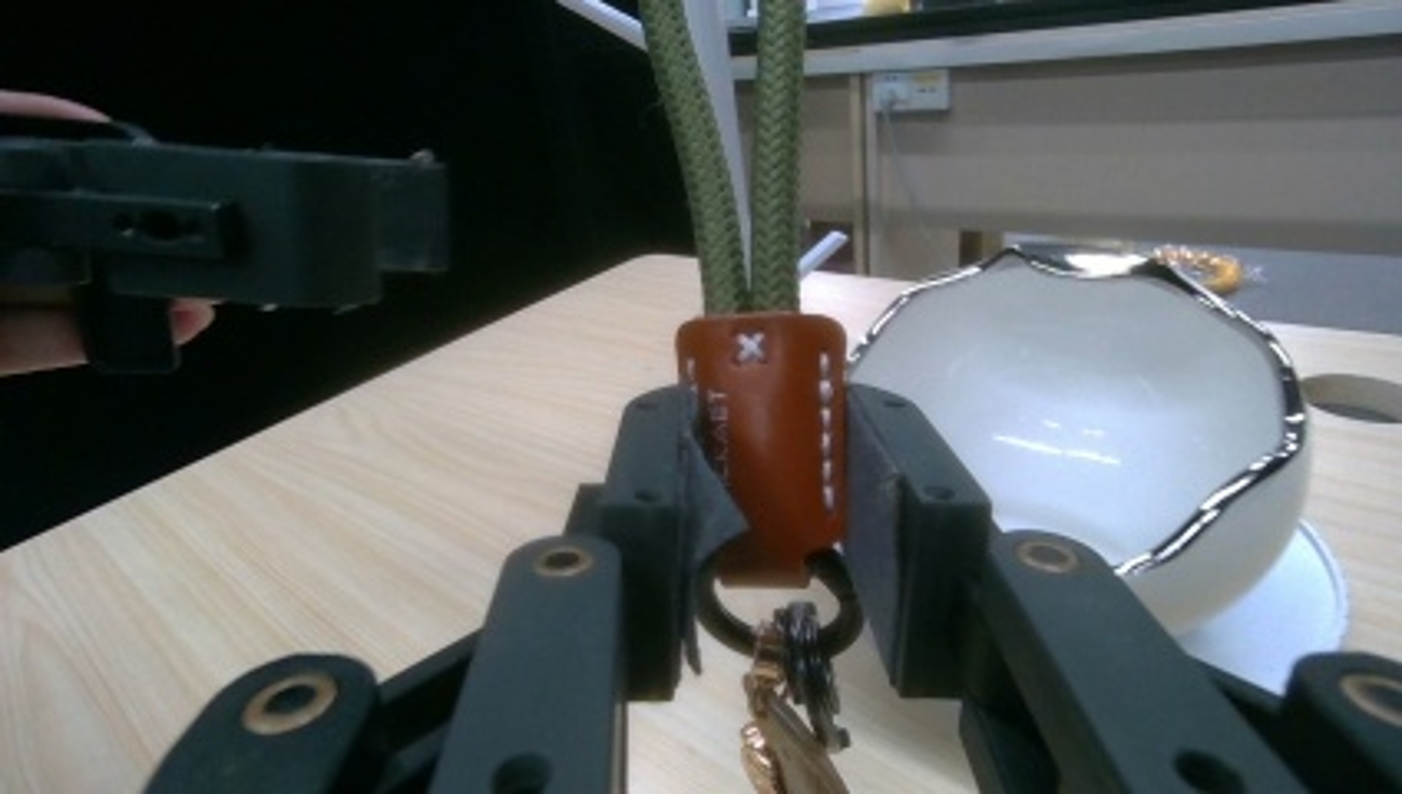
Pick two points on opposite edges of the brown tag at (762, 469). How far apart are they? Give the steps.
True span ≈ 3.4 cm
Endpoints: (762, 315), (762, 583)
Span in pixels = 583 − 315 = 268 px
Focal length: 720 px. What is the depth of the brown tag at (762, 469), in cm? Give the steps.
Distance from the camera = focal length × true span / span in pixels = 720 × 3.4 / 268 = 9.1 cm
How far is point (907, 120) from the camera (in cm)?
155.5
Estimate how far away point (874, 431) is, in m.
0.087
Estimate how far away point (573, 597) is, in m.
0.064
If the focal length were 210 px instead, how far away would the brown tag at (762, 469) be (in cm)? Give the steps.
Distance from the camera = focal length × true span / span in pixels = 210 × 3.4 / 268 = 2.7 cm
